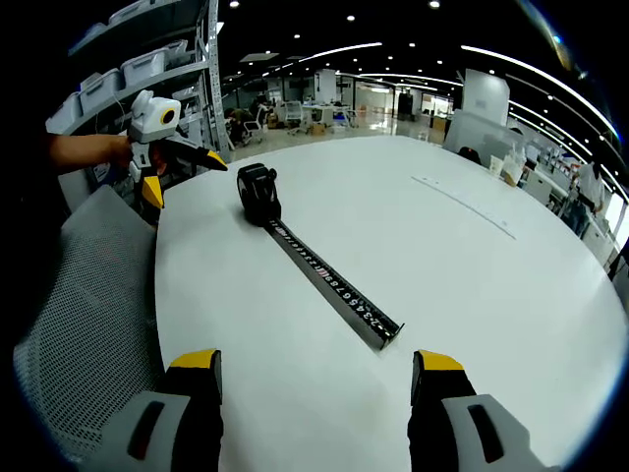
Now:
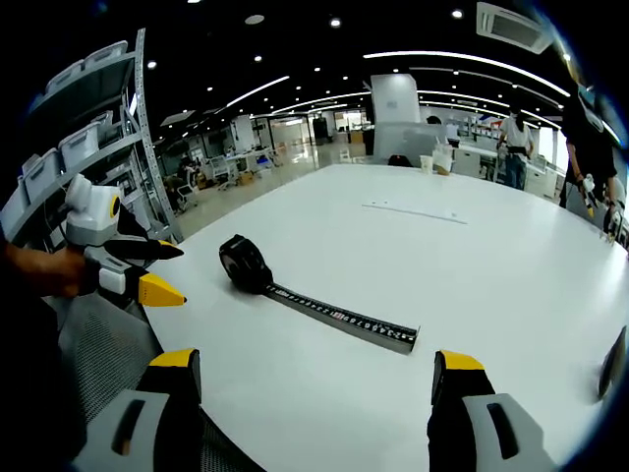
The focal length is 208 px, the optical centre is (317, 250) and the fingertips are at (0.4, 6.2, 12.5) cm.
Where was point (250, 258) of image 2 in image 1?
[259, 185]
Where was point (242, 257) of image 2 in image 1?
[252, 182]
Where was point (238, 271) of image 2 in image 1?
[246, 197]
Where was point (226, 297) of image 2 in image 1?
[231, 221]
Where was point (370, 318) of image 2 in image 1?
[354, 288]
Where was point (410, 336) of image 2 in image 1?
[387, 331]
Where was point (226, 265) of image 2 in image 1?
[240, 189]
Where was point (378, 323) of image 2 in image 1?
[361, 298]
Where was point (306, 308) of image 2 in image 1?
[295, 252]
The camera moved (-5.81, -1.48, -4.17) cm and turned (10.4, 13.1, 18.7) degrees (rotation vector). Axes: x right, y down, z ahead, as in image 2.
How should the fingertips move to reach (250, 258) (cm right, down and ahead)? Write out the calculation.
In image 1: (259, 185)
Lens distortion: small
Without the rotation = (259, 185) rotated by (-10.4, -13.1, -18.7) degrees = (193, 251)
Parallax in x = 193 - 250 = -57 px
Pixels from centre = 193 - 317 = -124 px
Depth = (focal length * move right - pixels from centre * move ahead) / parallax = (208 * (-5.81) - (-124) * (-4.17)) / (-57) = (-1208.48 - 517.08) / (-57) = -1725.56 / (-57) = 30.3 cm
Right of the camera ≈ -10.2 cm
Down from the camera ≈ 1.2 cm
Offset = (right, down, depth) - fingertips = (-10.2, 1.2, 30.3) - (0.4, 6.2, 12.5) = (-10.6, -5.0, 17.8) cm
Between the fingers? no
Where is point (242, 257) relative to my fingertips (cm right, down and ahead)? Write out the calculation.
In image 1: (252, 182)
Lens distortion: small
Without the rotation = (252, 182) rotated by (-10.4, -13.1, -18.7) degrees = (184, 250)
Parallax in x = 184 - 242 = -58 px
Pixels from centre = 184 - 317 = -133 px
Depth = (focal length * move right - pixels from centre * move ahead) / parallax = (208 * (-5.81) - (-133) * (-4.17)) / (-58) = (-1208.48 - 554.61) / (-58) = -1763.09 / (-58) = 30.4 cm
Right of the camera ≈ -11.4 cm
Down from the camera ≈ 1.0 cm
Offset = (right, down, depth) - fingertips = (-11.4, 1.0, 30.4) - (0.4, 6.2, 12.5) = (-11.8, -5.2, 17.9) cm
Between the fingers? no
